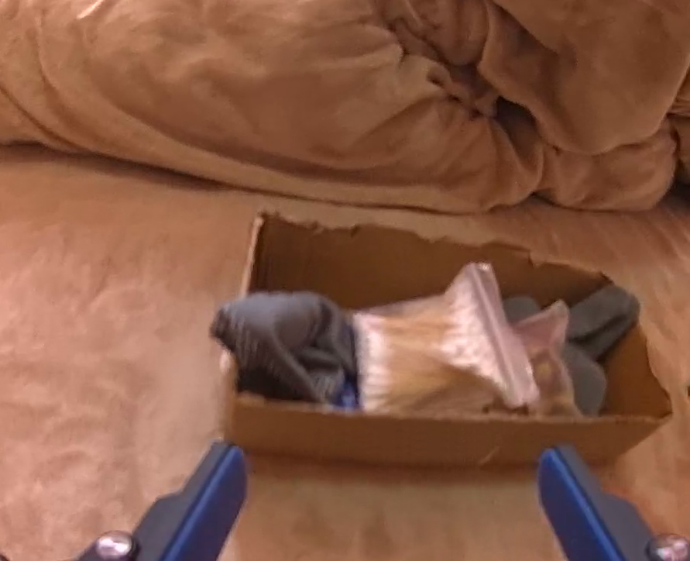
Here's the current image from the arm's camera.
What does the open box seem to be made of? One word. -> Cardboard
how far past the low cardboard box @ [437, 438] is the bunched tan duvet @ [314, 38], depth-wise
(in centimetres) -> 11.7 cm
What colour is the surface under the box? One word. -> Tan
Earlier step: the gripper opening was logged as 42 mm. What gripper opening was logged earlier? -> The logged gripper opening was 42 mm.
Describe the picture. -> An open box holding clear plastic bags and grey fabric items sits on a soft tan surface, with bunched tan fabric behind it and two blue-and-black gripper fingers in front.
